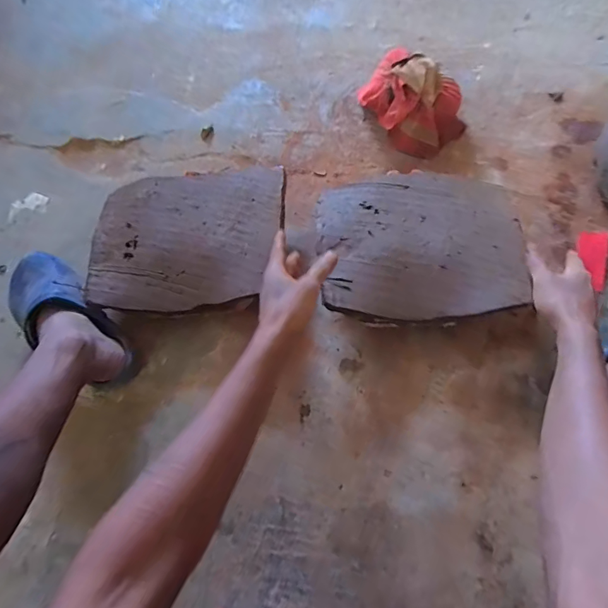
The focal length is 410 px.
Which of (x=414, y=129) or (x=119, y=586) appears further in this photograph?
(x=414, y=129)

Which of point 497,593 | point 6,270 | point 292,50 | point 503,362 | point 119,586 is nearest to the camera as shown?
point 119,586

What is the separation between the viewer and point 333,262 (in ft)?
1.691

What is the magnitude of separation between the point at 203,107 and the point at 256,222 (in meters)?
0.357

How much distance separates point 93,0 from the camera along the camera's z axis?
3.226ft

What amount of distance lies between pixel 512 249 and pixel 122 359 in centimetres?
61.0

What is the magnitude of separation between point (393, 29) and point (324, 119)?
281mm

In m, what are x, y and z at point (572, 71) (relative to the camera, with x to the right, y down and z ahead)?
(0.544, -0.471, 0.759)

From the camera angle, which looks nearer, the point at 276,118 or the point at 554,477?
the point at 554,477

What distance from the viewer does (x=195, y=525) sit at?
37.1 centimetres

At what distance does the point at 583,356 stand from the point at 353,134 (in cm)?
57.4

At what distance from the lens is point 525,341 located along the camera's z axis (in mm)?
635

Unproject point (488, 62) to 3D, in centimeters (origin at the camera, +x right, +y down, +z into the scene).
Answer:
(39.0, -50.8, 80.1)

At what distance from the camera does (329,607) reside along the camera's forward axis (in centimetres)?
55.8

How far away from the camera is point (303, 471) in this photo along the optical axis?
2.000ft

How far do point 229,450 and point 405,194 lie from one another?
0.469 meters

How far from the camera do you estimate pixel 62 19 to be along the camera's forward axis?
988mm

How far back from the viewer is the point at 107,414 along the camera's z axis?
673 mm

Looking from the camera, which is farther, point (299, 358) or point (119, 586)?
point (299, 358)

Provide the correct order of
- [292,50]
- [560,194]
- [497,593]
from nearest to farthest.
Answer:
[497,593] → [560,194] → [292,50]

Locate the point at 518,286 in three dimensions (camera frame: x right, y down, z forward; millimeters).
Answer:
(313, -26, 577)

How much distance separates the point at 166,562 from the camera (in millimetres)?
350

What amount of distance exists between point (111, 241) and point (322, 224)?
34.5 centimetres
